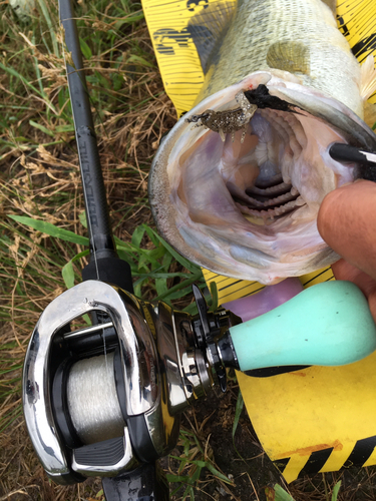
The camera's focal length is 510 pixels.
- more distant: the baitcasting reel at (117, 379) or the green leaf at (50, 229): the green leaf
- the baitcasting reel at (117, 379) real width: 8 cm
